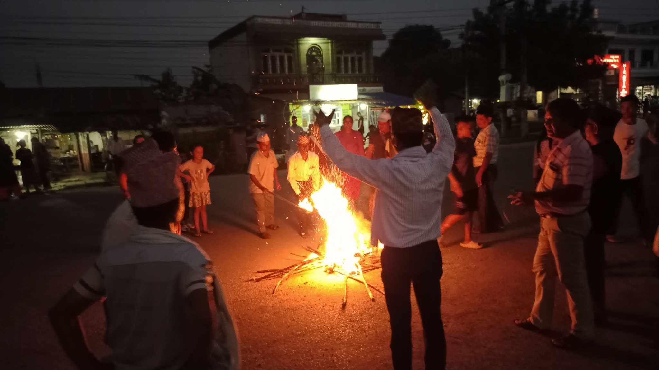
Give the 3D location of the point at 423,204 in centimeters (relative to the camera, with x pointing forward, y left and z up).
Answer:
(290, -60, -12)

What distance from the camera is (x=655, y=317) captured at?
13.9 ft

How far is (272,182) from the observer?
7.78m

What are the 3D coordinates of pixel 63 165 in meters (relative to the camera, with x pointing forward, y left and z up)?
(21.17, 12.51, 0.91)

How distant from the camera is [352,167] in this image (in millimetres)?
2795

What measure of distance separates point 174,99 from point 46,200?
13777 mm

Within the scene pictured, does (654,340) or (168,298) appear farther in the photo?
(654,340)

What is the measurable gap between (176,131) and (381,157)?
1464 centimetres

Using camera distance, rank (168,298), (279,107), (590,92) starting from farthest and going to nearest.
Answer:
(590,92) → (279,107) → (168,298)

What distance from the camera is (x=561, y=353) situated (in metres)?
3.73

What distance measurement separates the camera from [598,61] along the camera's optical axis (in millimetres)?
31531

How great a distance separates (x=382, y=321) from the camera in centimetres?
442

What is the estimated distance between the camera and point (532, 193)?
142 inches

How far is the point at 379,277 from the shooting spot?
554 centimetres

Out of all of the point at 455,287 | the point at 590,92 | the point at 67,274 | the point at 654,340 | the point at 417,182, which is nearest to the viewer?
the point at 417,182

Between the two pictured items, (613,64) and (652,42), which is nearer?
(613,64)

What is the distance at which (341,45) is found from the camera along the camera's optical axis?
30.6m

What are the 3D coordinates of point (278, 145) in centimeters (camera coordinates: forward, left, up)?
(2636, 297, 234)

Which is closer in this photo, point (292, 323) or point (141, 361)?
point (141, 361)

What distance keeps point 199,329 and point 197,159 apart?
6492mm

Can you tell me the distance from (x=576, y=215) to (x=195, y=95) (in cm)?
2431

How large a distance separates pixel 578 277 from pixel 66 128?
2259 cm

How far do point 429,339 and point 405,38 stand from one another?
54292 mm
